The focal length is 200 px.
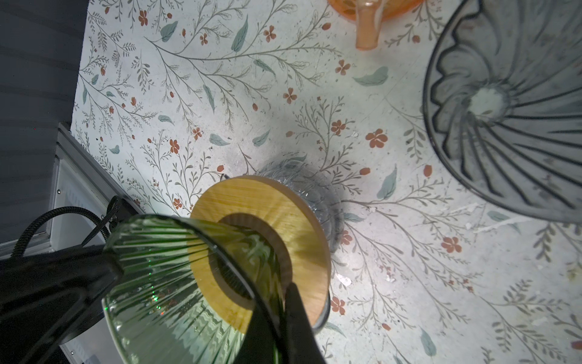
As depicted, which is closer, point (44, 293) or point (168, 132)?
point (44, 293)

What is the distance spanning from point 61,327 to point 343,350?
247mm

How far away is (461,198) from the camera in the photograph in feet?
0.547

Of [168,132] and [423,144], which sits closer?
[423,144]

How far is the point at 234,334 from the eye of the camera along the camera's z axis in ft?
0.430

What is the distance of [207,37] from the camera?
0.786 ft

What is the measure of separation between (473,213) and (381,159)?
8.0 centimetres

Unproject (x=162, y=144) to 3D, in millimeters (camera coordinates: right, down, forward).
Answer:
(-170, -44, 294)

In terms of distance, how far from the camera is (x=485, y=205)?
0.161 meters

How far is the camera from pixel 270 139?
0.743ft

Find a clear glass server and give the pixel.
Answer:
(318, 192)

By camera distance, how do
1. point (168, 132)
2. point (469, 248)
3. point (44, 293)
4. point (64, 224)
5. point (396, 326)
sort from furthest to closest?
point (64, 224) → point (168, 132) → point (396, 326) → point (469, 248) → point (44, 293)

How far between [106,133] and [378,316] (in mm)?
461

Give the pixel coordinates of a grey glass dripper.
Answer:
(510, 126)

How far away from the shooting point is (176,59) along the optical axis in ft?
0.860

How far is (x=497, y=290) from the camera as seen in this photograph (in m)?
0.166

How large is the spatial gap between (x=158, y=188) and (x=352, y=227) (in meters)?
0.281

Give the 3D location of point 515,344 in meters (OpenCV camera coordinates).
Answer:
(0.191, 0.127, 0.166)

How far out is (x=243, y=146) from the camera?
0.241m
